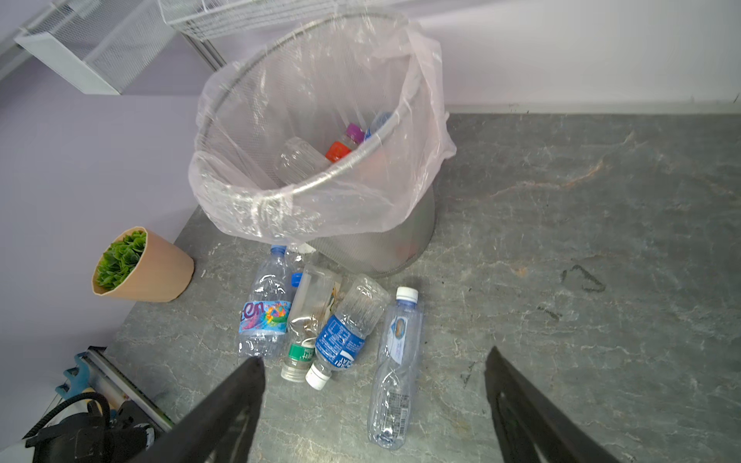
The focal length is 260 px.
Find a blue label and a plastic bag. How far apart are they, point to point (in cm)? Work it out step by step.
Blue label: pixel (338, 344), depth ≈ 36.5 cm
Plastic bag: pixel (359, 65), depth ≈ 33.8 cm
Difference across the image ≈ 35.4 cm
Depth difference = 36.5 − 33.8 = 2.7 cm
Distance = √(difference across the image² + depth difference²) = √(35.4² + 2.7²) = 35.5 cm
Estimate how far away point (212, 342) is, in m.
0.508
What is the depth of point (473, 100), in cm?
56.5
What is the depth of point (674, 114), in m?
0.416
